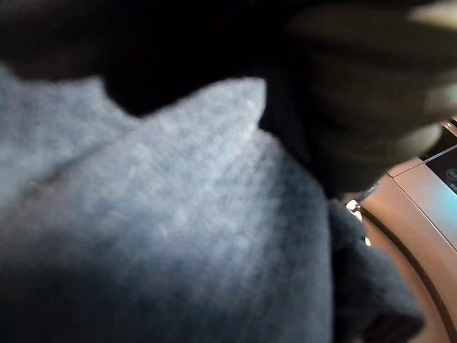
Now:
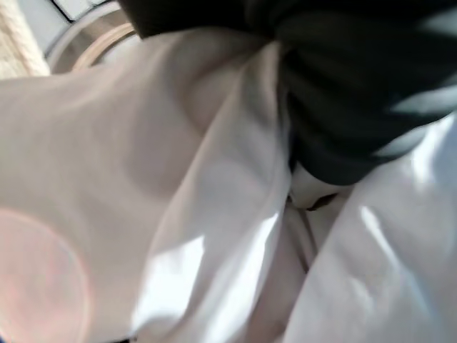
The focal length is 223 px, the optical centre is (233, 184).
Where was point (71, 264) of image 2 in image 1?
out of view
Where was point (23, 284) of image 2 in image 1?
out of view
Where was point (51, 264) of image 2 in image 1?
out of view
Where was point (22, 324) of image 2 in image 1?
out of view
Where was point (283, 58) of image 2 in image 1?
moved
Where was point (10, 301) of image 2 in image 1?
out of view
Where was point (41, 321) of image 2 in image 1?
out of view
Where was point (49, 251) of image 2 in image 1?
out of view
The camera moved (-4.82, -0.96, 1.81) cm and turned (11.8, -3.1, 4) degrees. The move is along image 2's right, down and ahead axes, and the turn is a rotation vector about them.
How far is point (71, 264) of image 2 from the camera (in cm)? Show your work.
Same point in image 1: out of view, so can't triangulate
Depth by eye ≈ 11.4 cm
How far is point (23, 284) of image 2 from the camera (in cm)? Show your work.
Same point in image 1: out of view, so can't triangulate
Depth by eye ≈ 11.6 cm
